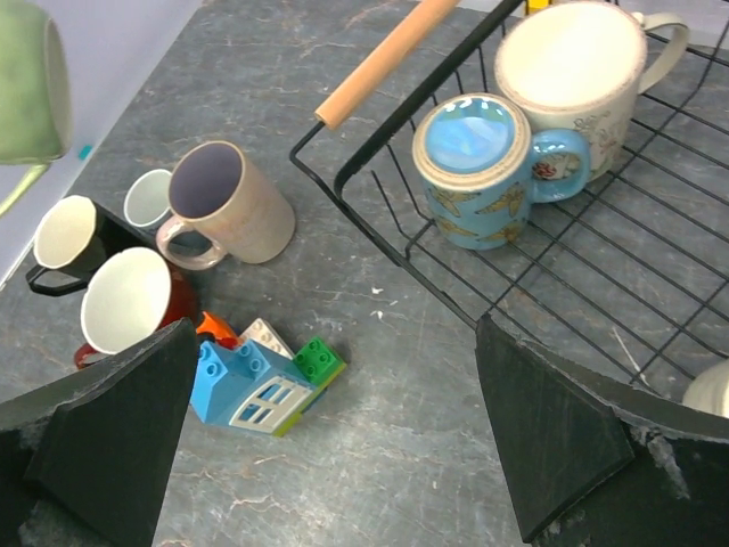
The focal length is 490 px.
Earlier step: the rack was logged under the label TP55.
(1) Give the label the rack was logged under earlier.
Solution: The rack was logged under the label TP55.
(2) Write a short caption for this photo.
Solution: Gripper above mugs and a wire rack
(3) What is the direct line distance between the blue patterned mug at pixel (475, 171) and the taller cream mug at pixel (572, 80)? No need to be exact.
Solution: 0.10 m.
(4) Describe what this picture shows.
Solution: A dark two-fingered gripper is over a grey marbled surface with several mugs, some colourful toy bricks and a black wire rack with a wooden handle holding more mugs.
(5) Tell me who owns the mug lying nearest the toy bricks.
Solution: The photo can't show who owns that mug.
